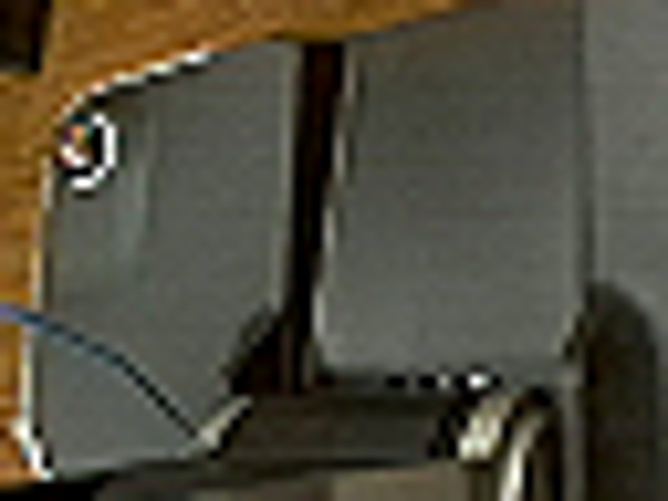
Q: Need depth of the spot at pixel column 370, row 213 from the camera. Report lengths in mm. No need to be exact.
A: 600 mm
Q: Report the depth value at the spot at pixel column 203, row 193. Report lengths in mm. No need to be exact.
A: 636 mm
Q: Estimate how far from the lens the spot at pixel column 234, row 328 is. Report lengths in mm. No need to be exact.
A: 591 mm
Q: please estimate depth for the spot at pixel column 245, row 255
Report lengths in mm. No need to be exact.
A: 602 mm
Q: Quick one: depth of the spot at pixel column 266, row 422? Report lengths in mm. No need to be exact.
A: 453 mm
